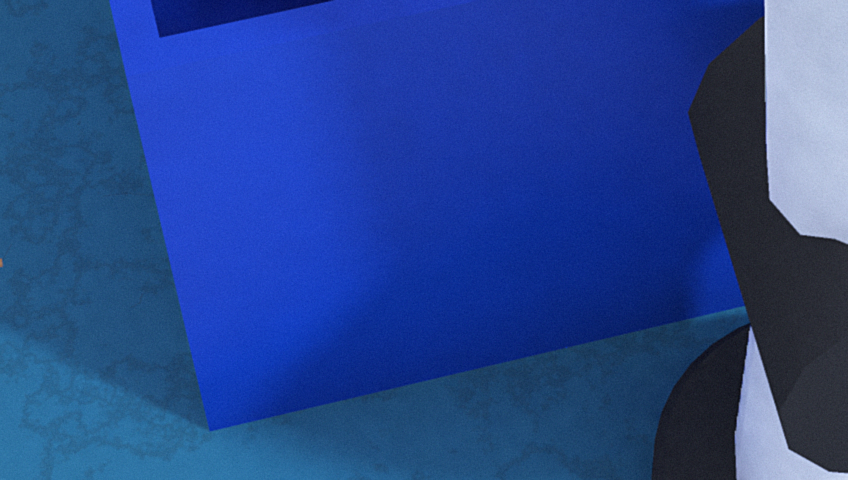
Checking: how far is the spot at pixel x=500, y=90 from the spot at pixel x=420, y=117? Measure in inches. Answer: Around 1.1 inches, point to point.
Camera distance of the spot at pixel x=170, y=129? Measure in inches. Answer: Somewhere near 28.9 inches.
How far is the spot at pixel x=68, y=117 from me, looking through this camera? Measure in inches. Answer: About 38.7 inches from the camera.
